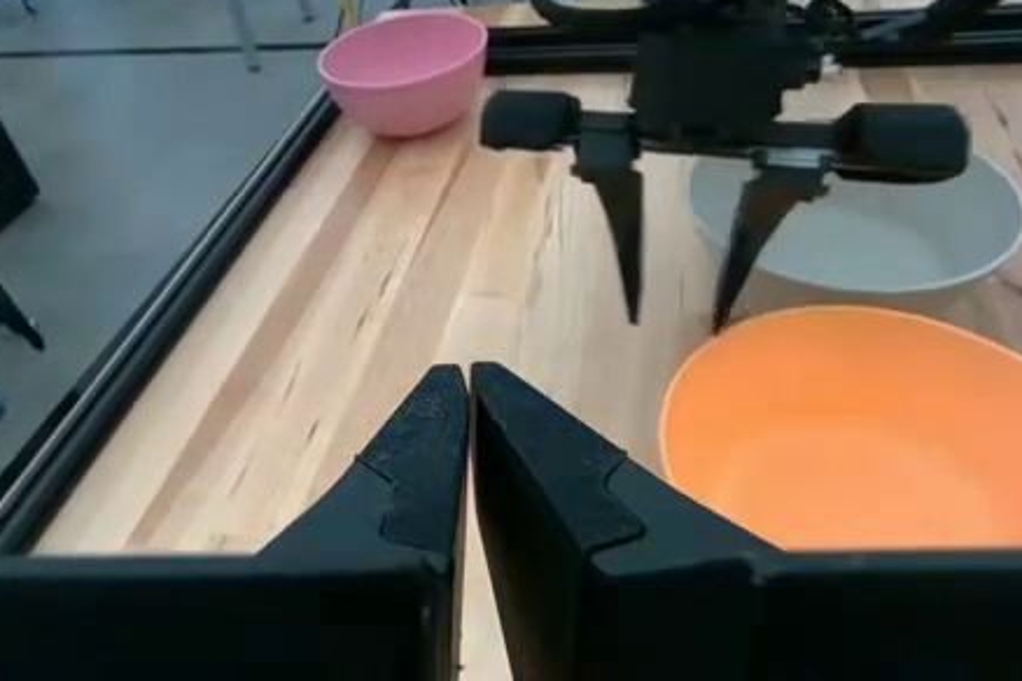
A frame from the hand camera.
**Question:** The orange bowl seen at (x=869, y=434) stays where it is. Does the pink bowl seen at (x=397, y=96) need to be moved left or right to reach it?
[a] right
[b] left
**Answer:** a

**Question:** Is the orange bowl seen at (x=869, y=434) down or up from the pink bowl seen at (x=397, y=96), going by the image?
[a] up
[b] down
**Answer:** b

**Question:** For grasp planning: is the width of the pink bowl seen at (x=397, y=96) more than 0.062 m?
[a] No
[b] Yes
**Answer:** b

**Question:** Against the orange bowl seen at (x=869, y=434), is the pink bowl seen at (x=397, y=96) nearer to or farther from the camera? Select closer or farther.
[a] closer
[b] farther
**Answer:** b

